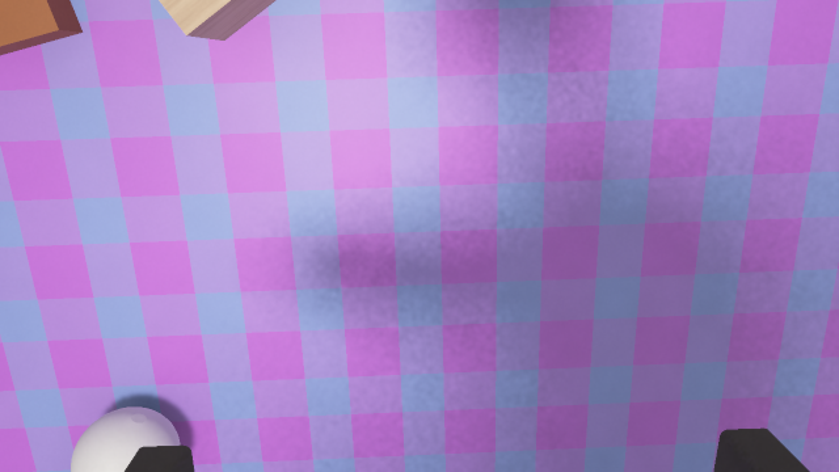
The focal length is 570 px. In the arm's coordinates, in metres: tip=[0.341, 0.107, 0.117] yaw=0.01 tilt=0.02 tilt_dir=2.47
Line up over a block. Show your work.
Block: at (36, 22)
Spot straight below the gripper: (428, 237)
Offset right in the picture ≈ -0.136 m
Offset up in the picture ≈ 0.084 m
Picture right, in the arm's axes = (cos(yaw), sin(yaw)) = (cos(0.01), sin(0.01)) = (1.000, 0.010)
Picture up, in the arm's axes = (-sin(yaw), cos(yaw)) = (-0.010, 1.000)
Move = offset right × picture right + offset up × picture up = -0.136 × (1.000, 0.010) + 0.084 × (-0.010, 1.000) = (-0.137, 0.083) m
New position = tip + move = (0.341, 0.107) + (-0.137, 0.083) = (0.204, 0.190) m
Distance to move = √((-0.137)² + 0.083²) = 0.160 m
Lined up before moving (within 0.02 m)? 0.160 ≥ 0.02, so no
